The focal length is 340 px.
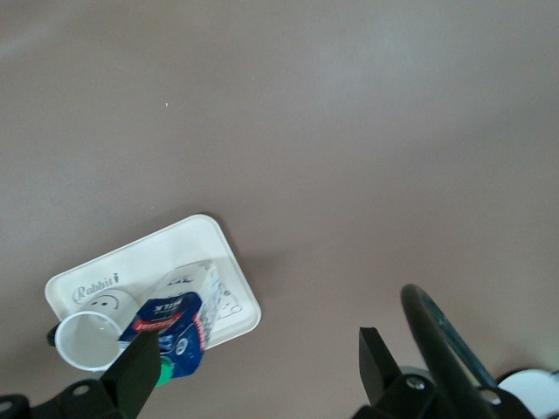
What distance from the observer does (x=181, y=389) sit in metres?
0.61

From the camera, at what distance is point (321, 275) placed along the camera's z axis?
57.2 cm

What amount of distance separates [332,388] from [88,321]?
440 mm

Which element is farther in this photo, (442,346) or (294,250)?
(294,250)

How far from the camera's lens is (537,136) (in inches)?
21.22

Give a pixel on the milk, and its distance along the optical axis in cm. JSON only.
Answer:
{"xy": [175, 324], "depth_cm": 37.2}

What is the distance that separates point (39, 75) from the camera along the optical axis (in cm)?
48.4

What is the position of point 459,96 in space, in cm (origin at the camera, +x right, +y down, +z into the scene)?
(27.7, -17.8, 52.0)

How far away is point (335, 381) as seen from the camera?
0.62 metres

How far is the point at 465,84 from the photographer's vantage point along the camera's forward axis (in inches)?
20.34

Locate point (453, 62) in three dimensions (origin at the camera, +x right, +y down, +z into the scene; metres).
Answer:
(0.262, -0.226, 0.509)

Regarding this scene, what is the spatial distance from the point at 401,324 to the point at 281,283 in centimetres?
22.9

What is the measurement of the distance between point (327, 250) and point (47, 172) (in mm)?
456

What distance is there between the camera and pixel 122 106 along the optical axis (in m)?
0.50

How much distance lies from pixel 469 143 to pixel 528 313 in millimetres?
338

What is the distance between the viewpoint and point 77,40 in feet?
1.56

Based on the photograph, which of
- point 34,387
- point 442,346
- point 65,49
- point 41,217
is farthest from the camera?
point 34,387

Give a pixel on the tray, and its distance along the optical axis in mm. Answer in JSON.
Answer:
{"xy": [167, 253], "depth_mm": 545}

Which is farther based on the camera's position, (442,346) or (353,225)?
(353,225)

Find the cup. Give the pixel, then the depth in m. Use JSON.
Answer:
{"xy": [88, 341], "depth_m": 0.528}
